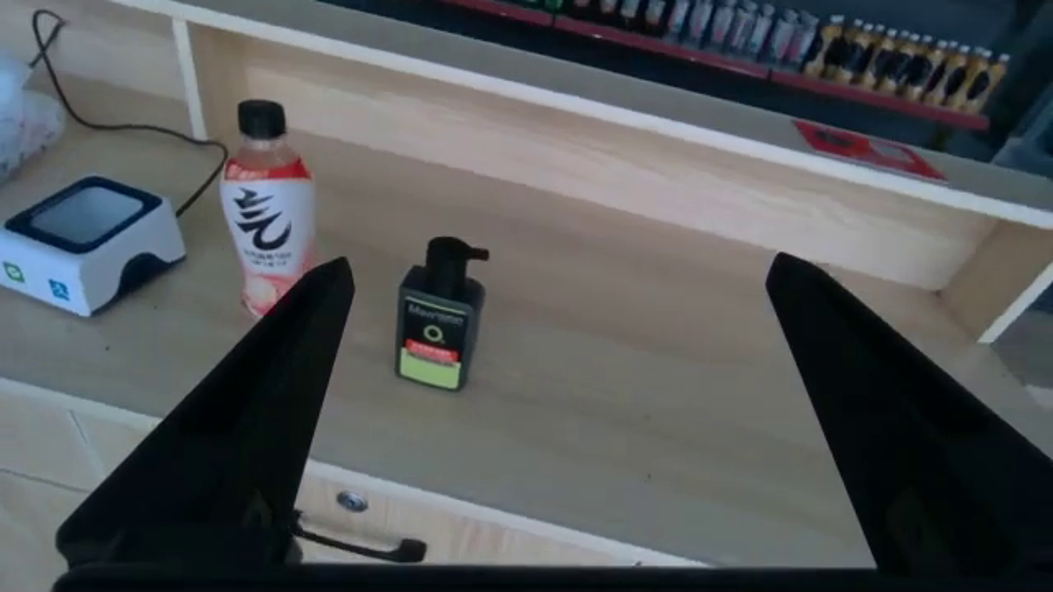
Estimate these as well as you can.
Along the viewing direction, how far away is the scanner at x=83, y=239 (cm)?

Depth: 44.8 centimetres.

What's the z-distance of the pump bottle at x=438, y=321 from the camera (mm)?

Somewhere near 423 millimetres.

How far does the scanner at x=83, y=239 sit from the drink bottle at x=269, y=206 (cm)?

Around 20.6 centimetres, point to point.

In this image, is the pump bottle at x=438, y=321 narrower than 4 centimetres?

Nope.

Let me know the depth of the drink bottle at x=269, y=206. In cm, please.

37.1 centimetres, roughly.

